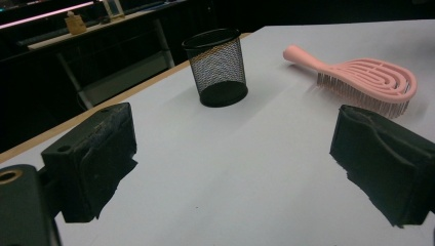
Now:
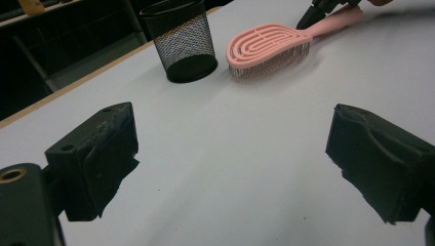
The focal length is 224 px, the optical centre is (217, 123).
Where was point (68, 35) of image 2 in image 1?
[102, 52]
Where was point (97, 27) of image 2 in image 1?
[129, 45]
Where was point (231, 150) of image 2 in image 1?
[263, 176]
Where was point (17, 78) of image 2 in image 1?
[55, 89]
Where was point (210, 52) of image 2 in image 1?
[241, 80]
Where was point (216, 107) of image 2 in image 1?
[248, 133]
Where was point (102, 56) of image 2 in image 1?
[130, 72]
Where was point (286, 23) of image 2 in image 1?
[314, 53]
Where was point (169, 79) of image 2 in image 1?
[202, 103]
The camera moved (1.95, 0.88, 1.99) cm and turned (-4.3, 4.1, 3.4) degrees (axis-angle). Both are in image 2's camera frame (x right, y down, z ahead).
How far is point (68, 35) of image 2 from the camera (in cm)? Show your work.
Match in image 1: (102, 52)
Lens distortion: small
Corrected for the turn = (102, 52) rotated by (4.3, -4.1, -3.4) degrees = (73, 38)
Disparity in x = 73 − 68 = 5 px, too small to triangulate
Depth ≈ 148.5 cm
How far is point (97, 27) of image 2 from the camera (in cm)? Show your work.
Match in image 1: (129, 45)
Lens distortion: small
Corrected for the turn = (129, 45) rotated by (4.3, -4.1, -3.4) degrees = (102, 29)
Disparity in x = 102 − 97 = 5 px, too small to triangulate
Depth ≈ 159.9 cm
